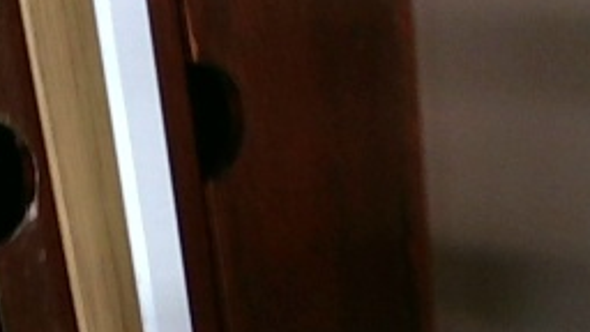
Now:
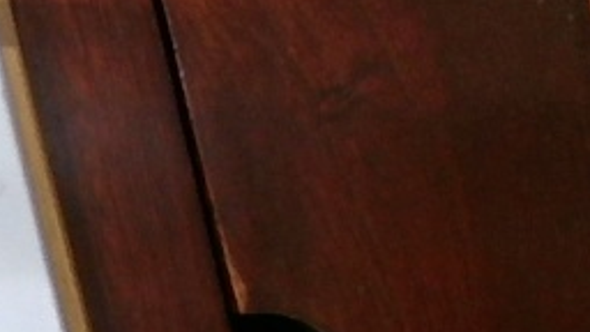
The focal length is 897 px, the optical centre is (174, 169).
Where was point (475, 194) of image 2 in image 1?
[313, 4]
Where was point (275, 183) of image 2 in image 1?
out of view
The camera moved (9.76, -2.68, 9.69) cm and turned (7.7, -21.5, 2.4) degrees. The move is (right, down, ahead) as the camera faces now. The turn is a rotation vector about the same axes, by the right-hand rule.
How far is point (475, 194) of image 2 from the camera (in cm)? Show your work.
In image 1: (313, 4)
Lens distortion: small
With the camera's turn undone = (313, 4) rotated by (-7.7, 21.5, -2.4) degrees = (687, 99)
Parallax in x = 687 - 475 = 212 px
Pixels from centre = 687 - 174 = 513 px
Depth = (focal length × move right - pixels from centre × move ahead) / parallax = (897 × 9.76 - 513 × 9.69) / 212 = (8754.72 - 4970.97) / 212 = 3783.75 / 212 = 17.8 cm
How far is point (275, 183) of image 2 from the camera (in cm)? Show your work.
In image 1: out of view, so can't triangulate
Depth by eye ≈ 17.0 cm
